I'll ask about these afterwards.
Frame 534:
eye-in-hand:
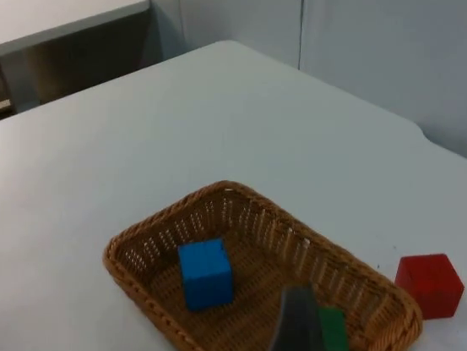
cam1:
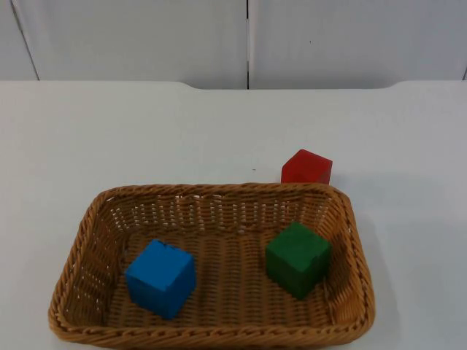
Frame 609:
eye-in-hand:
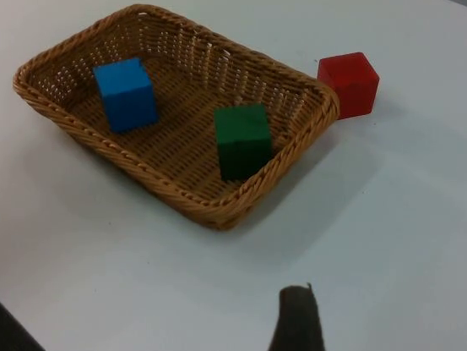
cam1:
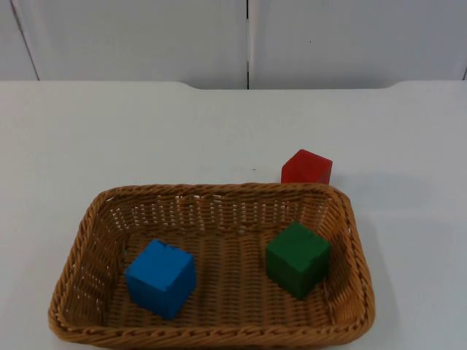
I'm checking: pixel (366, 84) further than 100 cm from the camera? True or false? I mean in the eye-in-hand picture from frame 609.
False

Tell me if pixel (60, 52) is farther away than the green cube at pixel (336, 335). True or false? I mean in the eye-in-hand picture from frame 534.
True

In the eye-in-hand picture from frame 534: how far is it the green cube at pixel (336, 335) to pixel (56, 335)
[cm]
28.8

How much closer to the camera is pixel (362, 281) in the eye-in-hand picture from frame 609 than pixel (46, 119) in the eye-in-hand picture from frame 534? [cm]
44.9

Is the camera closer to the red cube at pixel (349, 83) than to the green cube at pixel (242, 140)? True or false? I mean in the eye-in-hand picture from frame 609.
False

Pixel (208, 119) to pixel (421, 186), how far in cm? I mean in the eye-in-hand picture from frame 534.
35.7

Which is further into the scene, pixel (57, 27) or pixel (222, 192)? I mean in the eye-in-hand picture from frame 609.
pixel (57, 27)

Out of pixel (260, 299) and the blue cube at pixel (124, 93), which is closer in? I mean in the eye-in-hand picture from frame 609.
pixel (260, 299)

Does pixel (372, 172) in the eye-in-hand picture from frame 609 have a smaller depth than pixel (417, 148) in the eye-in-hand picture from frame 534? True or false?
True

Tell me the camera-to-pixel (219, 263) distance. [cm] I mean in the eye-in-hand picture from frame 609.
44.3

